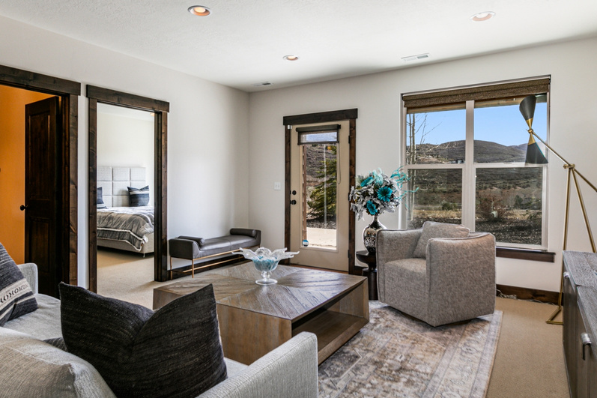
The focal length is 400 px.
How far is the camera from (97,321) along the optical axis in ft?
2.92

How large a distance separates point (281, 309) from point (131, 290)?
8.61ft

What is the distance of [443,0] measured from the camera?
10.2 ft

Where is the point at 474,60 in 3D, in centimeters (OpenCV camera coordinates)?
(192, -152, 450)

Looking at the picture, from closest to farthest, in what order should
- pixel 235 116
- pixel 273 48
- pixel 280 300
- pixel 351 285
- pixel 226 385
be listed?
pixel 226 385 < pixel 280 300 < pixel 351 285 < pixel 273 48 < pixel 235 116

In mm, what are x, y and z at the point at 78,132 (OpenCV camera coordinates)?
(-2178, -657, 3802)

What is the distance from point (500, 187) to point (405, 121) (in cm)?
133

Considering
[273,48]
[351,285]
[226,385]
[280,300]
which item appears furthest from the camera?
[273,48]

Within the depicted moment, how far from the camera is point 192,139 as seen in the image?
5172 millimetres

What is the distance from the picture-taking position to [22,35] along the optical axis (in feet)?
10.9

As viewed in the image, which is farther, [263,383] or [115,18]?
[115,18]

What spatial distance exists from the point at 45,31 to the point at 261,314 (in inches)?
129

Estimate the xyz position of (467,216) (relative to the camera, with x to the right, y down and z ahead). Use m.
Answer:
(1.90, 0.20, 4.59)

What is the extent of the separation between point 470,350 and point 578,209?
2163mm

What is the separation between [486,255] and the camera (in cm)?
331

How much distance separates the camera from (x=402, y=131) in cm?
498

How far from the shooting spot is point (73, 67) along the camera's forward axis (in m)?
3.75

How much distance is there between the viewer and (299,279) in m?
2.98

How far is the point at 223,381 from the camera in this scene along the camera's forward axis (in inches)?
39.6

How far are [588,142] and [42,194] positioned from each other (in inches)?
214

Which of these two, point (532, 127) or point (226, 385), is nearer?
point (226, 385)

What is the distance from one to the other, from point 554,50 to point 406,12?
1.85 metres

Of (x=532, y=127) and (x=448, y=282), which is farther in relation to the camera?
(x=532, y=127)
